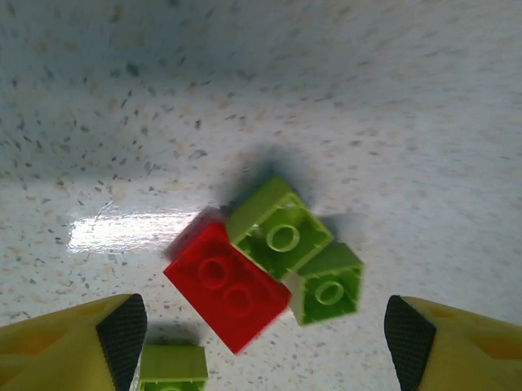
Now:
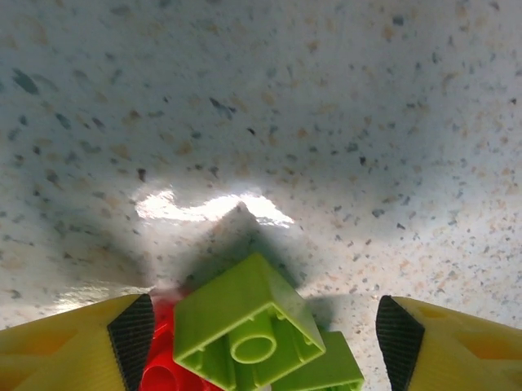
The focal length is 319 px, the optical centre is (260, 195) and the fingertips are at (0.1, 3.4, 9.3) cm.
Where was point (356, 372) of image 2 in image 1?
[357, 260]
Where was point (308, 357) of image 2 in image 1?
[320, 241]
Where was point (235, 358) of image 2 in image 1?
[271, 246]
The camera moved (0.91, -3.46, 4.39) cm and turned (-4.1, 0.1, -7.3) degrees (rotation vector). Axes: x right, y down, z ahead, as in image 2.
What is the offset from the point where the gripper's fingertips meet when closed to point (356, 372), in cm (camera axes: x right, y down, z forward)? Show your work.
Match in image 1: (357, 260)
Lens distortion: small
Corrected for the turn = (357, 260) rotated by (4.1, -0.1, 7.3) degrees = (348, 248)
Parallax in y = 248 - 372 = -124 px
Pixels from centre = 248 - 195 = 53 px
Depth = (focal length × move down - pixels from centre × move ahead) / parallax = (319 × (-3.46) - 53 × 4.39) / (-124) = (-1103.74 - 232.67) / (-124) = -1336.41 / (-124) = 10.8 cm
Right of the camera = (x - centre x) × depth / focal length = (356 - 260) × 10.8 / 319 = 3.3 cm
Down from the camera = (y - centre y) × depth / focal length = (372 - 195) × 10.8 / 319 = 6.0 cm
From the fingertips = (right, down, depth) - fingertips = (3.3, 6.0, 10.8) - (0.1, 3.4, 9.3) = (3.2, 2.6, 1.5) cm
Is that point where the fingertips would close? no
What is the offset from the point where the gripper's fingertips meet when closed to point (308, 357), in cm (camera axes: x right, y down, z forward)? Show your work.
Match in image 1: (320, 241)
Lens distortion: small
Corrected for the turn = (320, 241) rotated by (4.1, -0.1, 7.3) degrees = (314, 225)
Parallax in y = 225 - 357 = -132 px
Pixels from centre = 225 - 195 = 30 px
Depth = (focal length × move down - pixels from centre × move ahead) / parallax = (319 × (-3.46) - 30 × 4.39) / (-132) = (-1103.74 - 131.7) / (-132) = -1235.44 / (-132) = 9.4 cm
Right of the camera = (x - centre x) × depth / focal length = (308 - 260) × 9.4 / 319 = 1.4 cm
Down from the camera = (y - centre y) × depth / focal length = (357 - 195) × 9.4 / 319 = 4.8 cm
From the fingertips = (right, down, depth) - fingertips = (1.4, 4.8, 9.4) - (0.1, 3.4, 9.3) = (1.3, 1.4, 0.1) cm
Is that point where the fingertips would close? maybe
